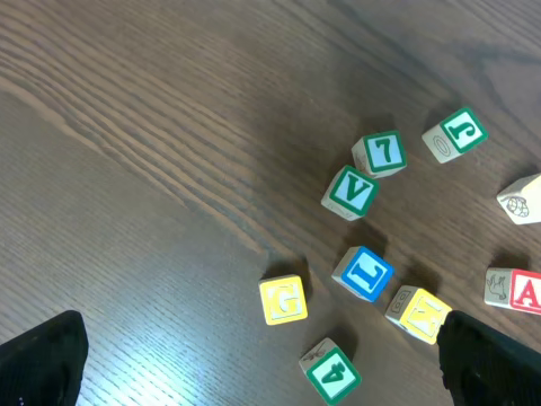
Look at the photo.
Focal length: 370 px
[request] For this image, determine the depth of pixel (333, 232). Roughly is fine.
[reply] 12 in.
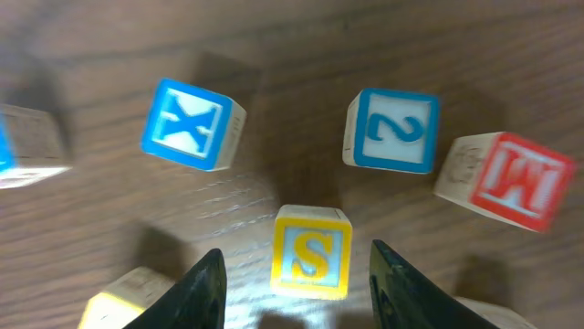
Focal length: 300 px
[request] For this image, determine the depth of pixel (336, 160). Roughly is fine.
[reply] 6 in.
